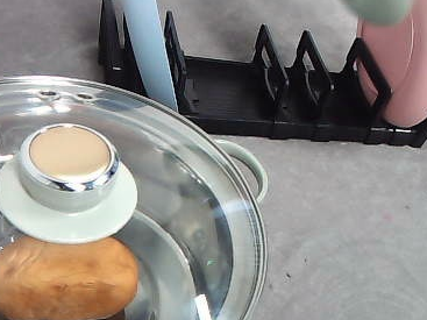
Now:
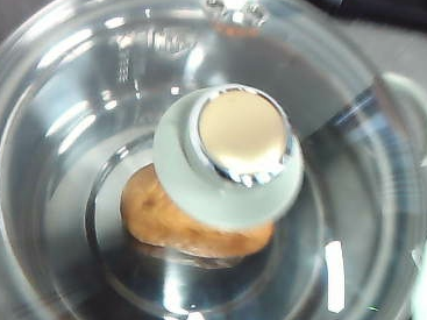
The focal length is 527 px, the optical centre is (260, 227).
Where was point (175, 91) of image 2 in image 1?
hidden
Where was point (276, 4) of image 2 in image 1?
[102, 91]
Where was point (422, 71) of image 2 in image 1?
[263, 162]
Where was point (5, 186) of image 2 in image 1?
out of view
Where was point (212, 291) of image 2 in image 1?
out of view
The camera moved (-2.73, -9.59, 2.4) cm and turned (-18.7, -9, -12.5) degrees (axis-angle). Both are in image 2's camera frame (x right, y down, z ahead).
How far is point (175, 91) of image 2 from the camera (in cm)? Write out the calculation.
Same point in image 1: hidden, so can't triangulate
Depth ≈ 35.4 cm
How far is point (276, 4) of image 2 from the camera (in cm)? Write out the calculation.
Same point in image 1: (102, 91)
Lens distortion: small
Without the rotation = (102, 91) rotated by (18.7, 9, 12.5) degrees = (228, -136)
Disparity in y = -136 − 4 = -140 px
Pixels from centre = -136 − 227 = -363 px
Depth = (focal length × move down − pixels from centre × move ahead) / disparity = (527 × (-9.59) − (-363) × 2.4) / (-140) = (-5053.93 − (-871.2)) / (-140) = -4182.73 / (-140) = 29.9 cm
